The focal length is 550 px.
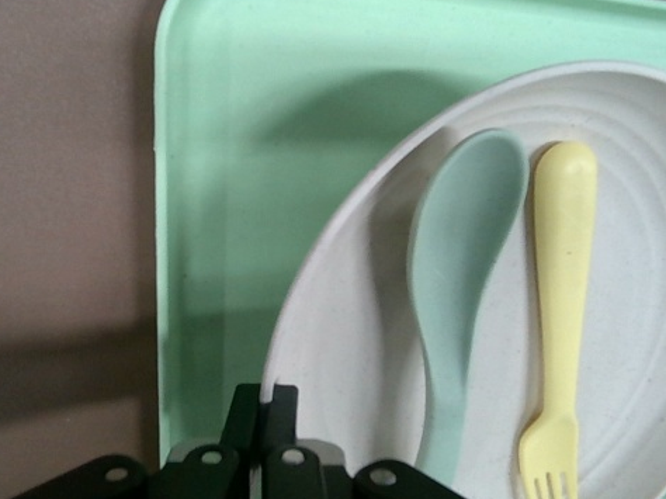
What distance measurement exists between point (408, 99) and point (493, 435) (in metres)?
0.133

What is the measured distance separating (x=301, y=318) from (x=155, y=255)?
5.3cm

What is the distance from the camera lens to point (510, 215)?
178 mm

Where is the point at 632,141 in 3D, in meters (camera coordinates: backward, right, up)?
(-0.198, 0.106, 0.039)

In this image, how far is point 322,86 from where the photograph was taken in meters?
0.179

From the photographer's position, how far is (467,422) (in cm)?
21.1

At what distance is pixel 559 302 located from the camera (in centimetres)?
20.8

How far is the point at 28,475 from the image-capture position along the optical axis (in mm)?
179

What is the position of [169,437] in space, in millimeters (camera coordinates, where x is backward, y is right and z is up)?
(-189, -57, -66)

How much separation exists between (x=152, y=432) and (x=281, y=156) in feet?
0.356

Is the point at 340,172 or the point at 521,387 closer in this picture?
the point at 340,172

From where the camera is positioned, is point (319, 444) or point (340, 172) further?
point (340, 172)

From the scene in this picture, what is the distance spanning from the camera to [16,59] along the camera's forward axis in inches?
5.65

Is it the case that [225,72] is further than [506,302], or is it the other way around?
[506,302]

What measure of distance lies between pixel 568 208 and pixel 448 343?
0.065 metres

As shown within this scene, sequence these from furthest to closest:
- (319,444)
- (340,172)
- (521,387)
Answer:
(521,387)
(340,172)
(319,444)

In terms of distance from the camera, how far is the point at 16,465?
0.176m

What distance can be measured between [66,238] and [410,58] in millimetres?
130

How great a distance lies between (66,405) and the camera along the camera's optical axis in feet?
0.583

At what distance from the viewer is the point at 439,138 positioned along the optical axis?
6.61 inches

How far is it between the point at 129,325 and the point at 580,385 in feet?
0.595

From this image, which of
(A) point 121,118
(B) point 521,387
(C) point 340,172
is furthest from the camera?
(B) point 521,387

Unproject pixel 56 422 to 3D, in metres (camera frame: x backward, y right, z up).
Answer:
(-0.178, -0.093, -0.058)
